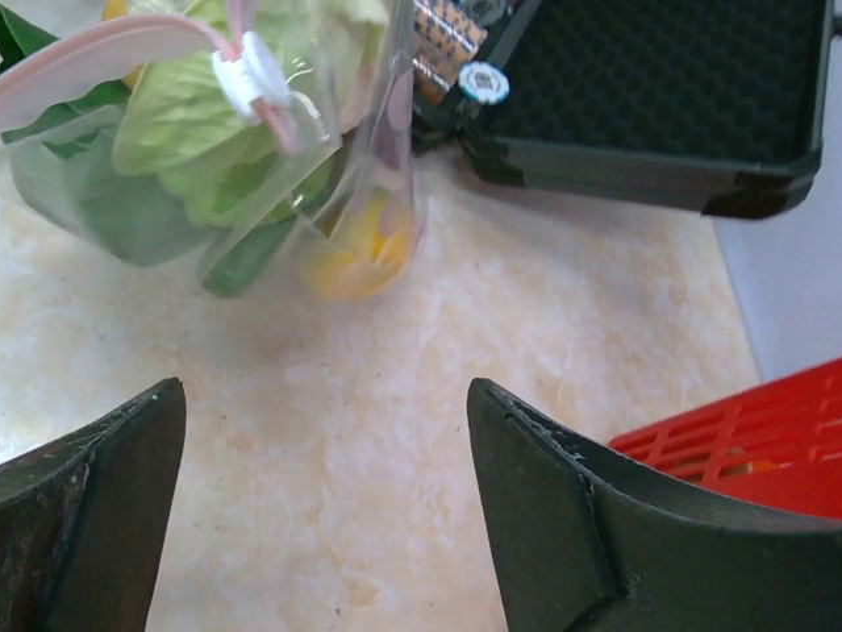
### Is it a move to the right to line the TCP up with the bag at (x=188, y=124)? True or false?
False

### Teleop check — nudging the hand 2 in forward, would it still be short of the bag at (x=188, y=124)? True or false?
True

